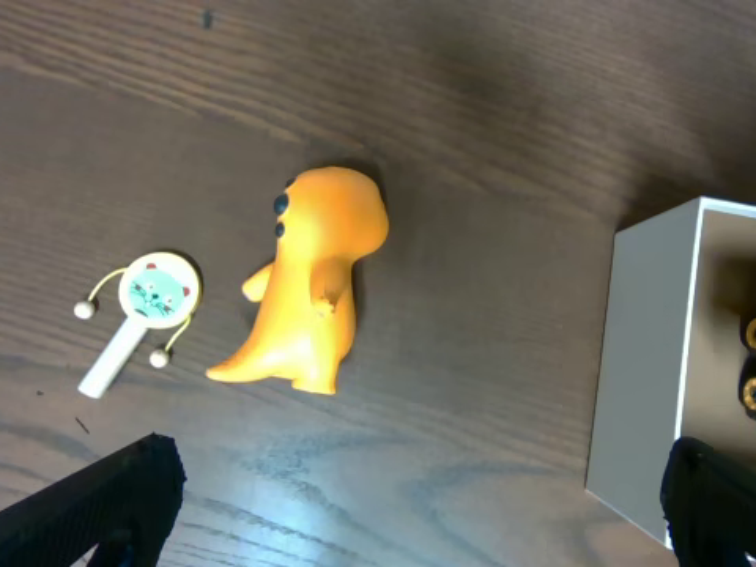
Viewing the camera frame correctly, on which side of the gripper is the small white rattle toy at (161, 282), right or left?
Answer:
Left.
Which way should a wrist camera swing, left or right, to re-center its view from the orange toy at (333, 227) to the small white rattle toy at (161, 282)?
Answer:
Left.
